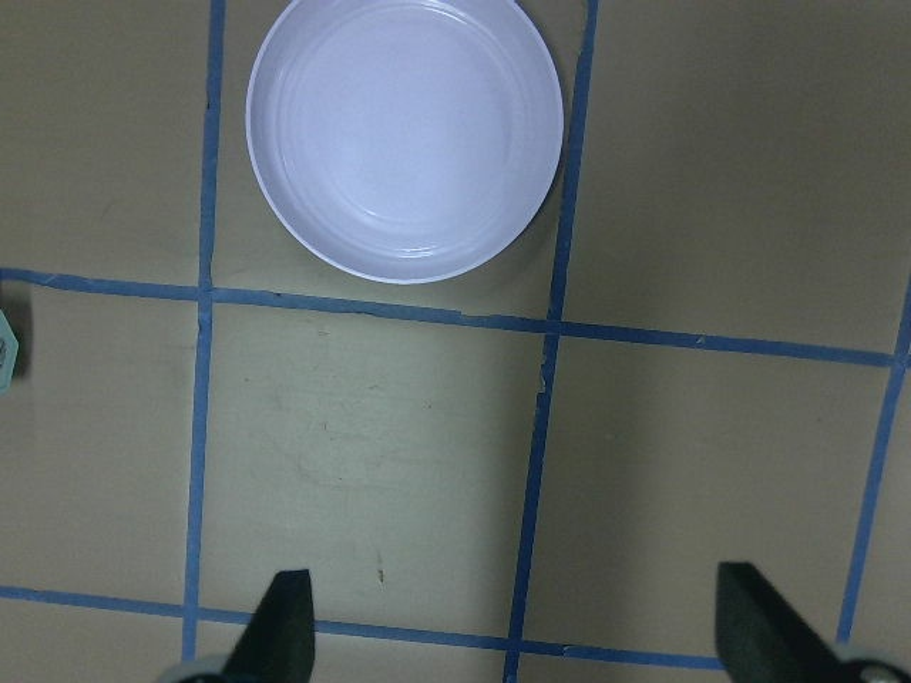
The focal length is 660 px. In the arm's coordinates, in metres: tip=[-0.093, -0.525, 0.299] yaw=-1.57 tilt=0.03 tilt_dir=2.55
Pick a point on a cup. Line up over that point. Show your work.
Cup: pixel (7, 355)
Spot straight below the gripper: (485, 367)
Gap right in the picture: about -0.331 m
Gap up in the picture: about 0.011 m
Picture right, in the arm's axes = (cos(yaw), sin(yaw)) = (cos(-1.57), sin(-1.57)) = (0.001, -1.000)
Picture up, in the arm's axes = (-sin(yaw), cos(yaw)) = (1.000, 0.001)
Move = gap right * picture right + gap up * picture up = -0.331 * (0.001, -1.000) + 0.011 * (1.000, 0.001) = (0.011, 0.331) m
New position = tip + move = (-0.093, -0.525) + (0.011, 0.331) = (-0.082, -0.194) m
Distance to move = sqrt(0.011^2 + 0.331^2) = 0.331 m
Already lined up (within 0.02 m)? 0.331 >= 0.02, so no
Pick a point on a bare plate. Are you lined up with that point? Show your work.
Bare plate: pixel (407, 135)
Spot straight below the gripper: (485, 367)
Gap right in the picture: about -0.052 m
Gap up in the picture: about 0.158 m
Picture right, in the arm's axes = (cos(yaw), sin(yaw)) = (cos(-1.57), sin(-1.57)) = (0.001, -1.000)
Picture up, in the arm's axes = (-sin(yaw), cos(yaw)) = (1.000, 0.001)
Move = gap right * picture right + gap up * picture up = -0.052 * (0.001, -1.000) + 0.158 * (1.000, 0.001) = (0.158, 0.052) m
New position = tip + move = (-0.093, -0.525) + (0.158, 0.052) = (0.065, -0.473) m
Distance to move = sqrt(0.158^2 + 0.052^2) = 0.166 m
Lined up (within 0.02 m)? 0.166 >= 0.02, so no
